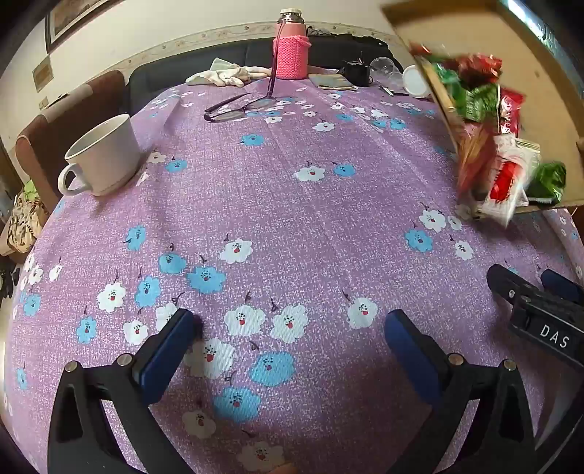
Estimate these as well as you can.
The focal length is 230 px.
> I want to know how far the white mug at (106, 157) is from the camera. Measure in centimeters.
roughly 14.7 cm
> I want to know how far the spot at pixel (111, 339) is from the camera. Measure in centimeters.
roughly 9.8 cm
> I want to know how far the spot at pixel (123, 214) is from the camera. Measure in centimeters.
roughly 15.8 cm
> I want to know how far the spot at pixel (113, 268) is from the camera. Measure in centimeters.
roughly 12.8 cm
> I want to know how far the spot at pixel (267, 115) is from the camera. Measure in centimeters.
roughly 26.2 cm
> I want to know how far the spot at pixel (119, 294) is from the camera. Measure in centimeters.
roughly 11.6 cm
